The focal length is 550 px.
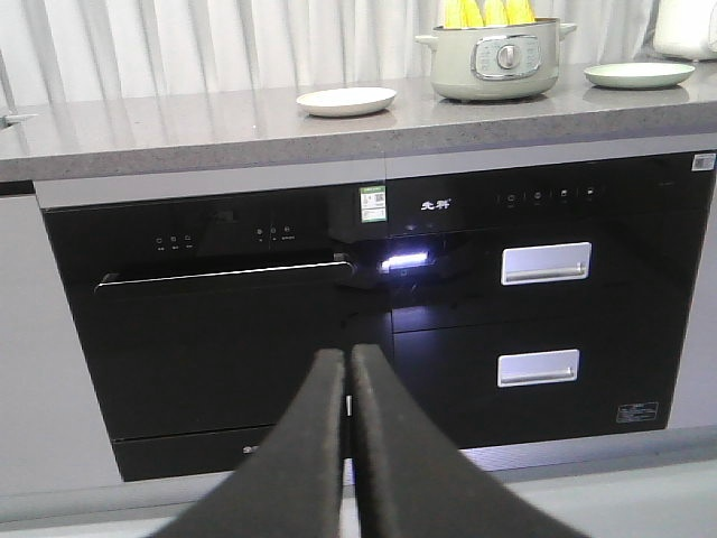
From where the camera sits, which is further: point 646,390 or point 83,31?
point 83,31

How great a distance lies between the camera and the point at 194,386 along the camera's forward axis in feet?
3.565

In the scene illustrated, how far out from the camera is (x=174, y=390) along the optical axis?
1.088 metres

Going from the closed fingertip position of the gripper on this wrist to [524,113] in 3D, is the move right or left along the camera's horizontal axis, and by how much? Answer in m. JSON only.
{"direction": "right", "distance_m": 0.304}

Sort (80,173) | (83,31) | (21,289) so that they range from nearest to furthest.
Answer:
1. (80,173)
2. (21,289)
3. (83,31)

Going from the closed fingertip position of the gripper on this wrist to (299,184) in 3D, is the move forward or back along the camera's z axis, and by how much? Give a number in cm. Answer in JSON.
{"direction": "forward", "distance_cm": 82.8}

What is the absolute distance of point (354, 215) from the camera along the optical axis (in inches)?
38.51

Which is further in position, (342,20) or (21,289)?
(342,20)

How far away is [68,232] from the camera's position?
3.120 ft

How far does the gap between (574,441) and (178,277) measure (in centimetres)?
91.4

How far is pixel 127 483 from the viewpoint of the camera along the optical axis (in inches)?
46.47

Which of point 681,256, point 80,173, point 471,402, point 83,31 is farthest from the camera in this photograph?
point 83,31

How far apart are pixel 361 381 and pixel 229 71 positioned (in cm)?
148.8

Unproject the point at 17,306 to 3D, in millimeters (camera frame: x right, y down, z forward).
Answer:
(-581, 107, 993)

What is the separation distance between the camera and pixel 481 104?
1036mm

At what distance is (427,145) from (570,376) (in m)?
0.590

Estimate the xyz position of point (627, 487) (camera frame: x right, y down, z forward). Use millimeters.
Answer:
(614, 522, 1212)

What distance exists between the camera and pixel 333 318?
1.054 metres

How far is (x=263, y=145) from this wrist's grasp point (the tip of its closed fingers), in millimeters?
827

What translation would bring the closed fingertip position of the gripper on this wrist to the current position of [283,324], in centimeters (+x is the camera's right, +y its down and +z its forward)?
(-11.5, 11.8, 92.8)

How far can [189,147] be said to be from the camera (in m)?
0.907

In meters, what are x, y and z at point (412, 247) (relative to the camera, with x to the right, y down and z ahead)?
(0.124, 0.002, 1.008)

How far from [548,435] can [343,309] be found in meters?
0.556

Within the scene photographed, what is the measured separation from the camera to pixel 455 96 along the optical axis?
3.470ft

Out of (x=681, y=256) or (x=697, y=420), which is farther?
(x=697, y=420)

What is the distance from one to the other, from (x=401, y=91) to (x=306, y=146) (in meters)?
0.442

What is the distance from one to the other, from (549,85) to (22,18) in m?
1.261
